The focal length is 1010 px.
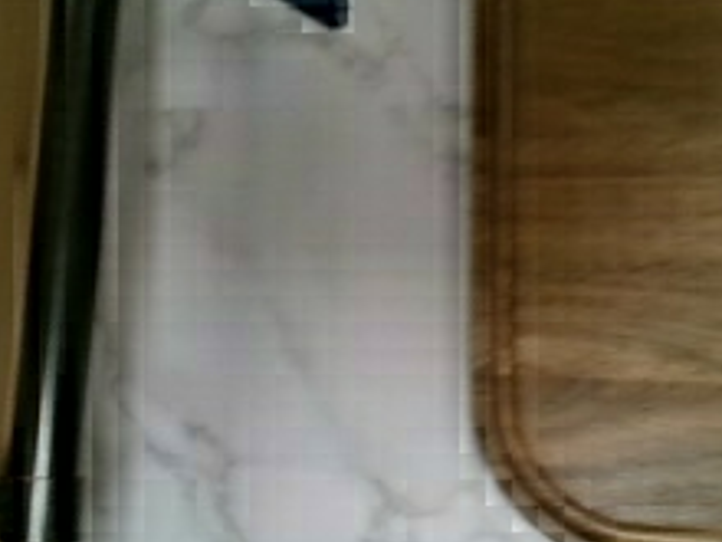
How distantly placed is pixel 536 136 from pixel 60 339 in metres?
0.177

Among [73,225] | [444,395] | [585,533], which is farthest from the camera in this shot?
[444,395]

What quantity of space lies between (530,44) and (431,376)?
0.413 ft

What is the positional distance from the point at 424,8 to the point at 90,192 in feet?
0.503

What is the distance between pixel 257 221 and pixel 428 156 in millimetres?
70

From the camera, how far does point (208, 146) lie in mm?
401

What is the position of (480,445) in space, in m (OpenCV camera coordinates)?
(0.043, 0.063, 0.362)

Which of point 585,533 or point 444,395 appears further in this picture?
point 444,395

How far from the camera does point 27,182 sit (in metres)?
0.379

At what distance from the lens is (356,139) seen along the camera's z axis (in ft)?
1.275

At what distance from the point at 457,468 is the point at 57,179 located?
16.9 cm

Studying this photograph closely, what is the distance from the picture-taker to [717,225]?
1.130ft

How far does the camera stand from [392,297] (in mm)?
376

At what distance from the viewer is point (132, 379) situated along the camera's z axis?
1.285ft

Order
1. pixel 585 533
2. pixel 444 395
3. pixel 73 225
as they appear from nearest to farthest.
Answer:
pixel 73 225
pixel 585 533
pixel 444 395

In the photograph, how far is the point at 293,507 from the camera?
0.372m

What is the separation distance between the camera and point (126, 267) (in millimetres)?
399

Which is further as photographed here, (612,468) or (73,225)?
(612,468)

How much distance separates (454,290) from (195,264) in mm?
102

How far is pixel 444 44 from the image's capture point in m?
0.386

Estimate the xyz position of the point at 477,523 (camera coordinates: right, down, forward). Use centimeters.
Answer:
(4.1, 9.0, 35.8)

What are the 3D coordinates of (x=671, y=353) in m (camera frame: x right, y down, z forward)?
(0.105, 0.028, 0.341)
